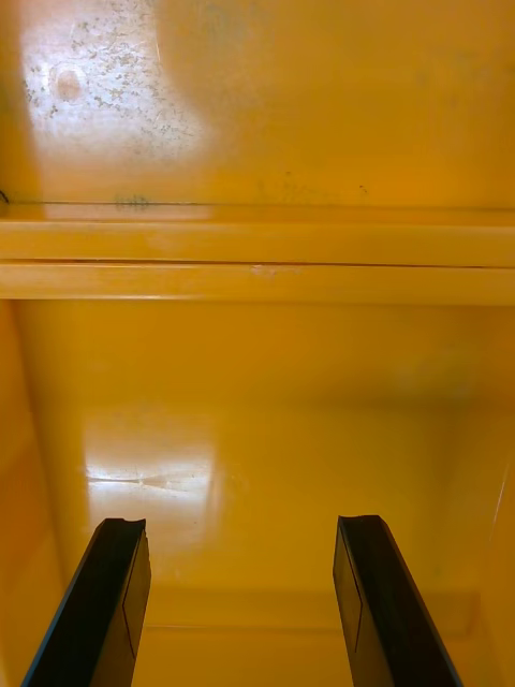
Prompt: If I'm looking through this camera, how far away is pixel x=475, y=102? In mm, please. Just the number.
Response: 200

Prompt: Which is farther away in this picture, pixel x=111, y=384 or pixel x=233, y=585?
Response: pixel x=233, y=585

Prompt: Estimate the camera's range to pixel x=340, y=483. In mm, please. Just the number.
Response: 271

Prompt: Guess how far pixel x=163, y=261 is from the lens. In mm, please. Just the number.
Response: 165

Prompt: depth of pixel x=171, y=219
In mm, please. Just the number.
Response: 170

Prompt: How far from the camera would you say pixel x=249, y=125 is? In mm, please. Just the number.
Response: 207

